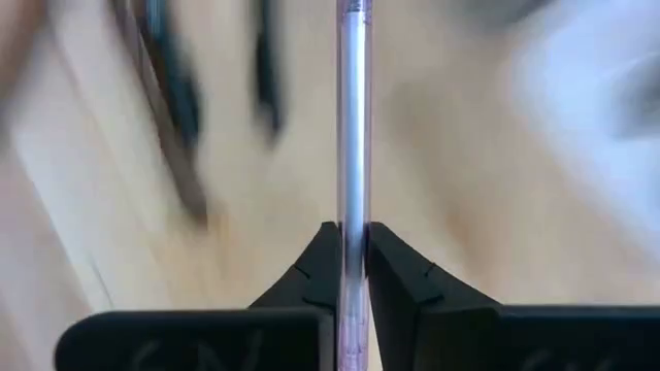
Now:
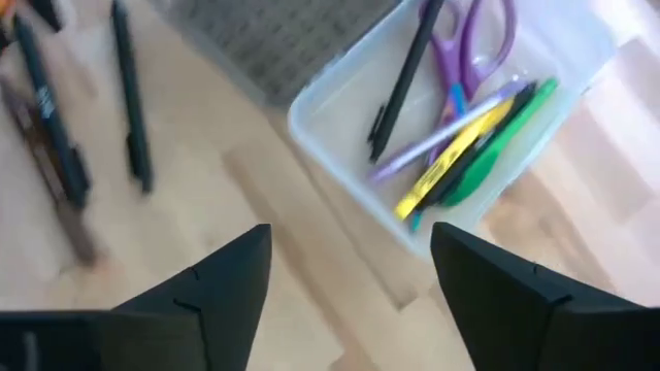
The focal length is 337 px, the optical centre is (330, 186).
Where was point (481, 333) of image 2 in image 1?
on the gripper
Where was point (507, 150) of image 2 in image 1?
out of view
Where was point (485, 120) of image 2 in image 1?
out of view
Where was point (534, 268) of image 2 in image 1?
on the gripper
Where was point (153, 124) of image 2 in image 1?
[288, 26]
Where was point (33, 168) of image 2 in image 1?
[135, 81]
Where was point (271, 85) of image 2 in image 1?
out of view
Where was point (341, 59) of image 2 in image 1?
out of view
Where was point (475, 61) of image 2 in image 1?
out of view
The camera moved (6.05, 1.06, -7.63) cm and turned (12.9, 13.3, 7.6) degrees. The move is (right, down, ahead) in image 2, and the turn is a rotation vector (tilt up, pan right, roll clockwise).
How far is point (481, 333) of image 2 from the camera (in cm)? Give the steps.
Same point in image 1: it moves with the camera, so can't triangulate
Estimated depth ≈ 8.1 cm
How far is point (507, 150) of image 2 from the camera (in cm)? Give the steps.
Same point in image 1: out of view, so can't triangulate
Estimated depth ≈ 25.3 cm
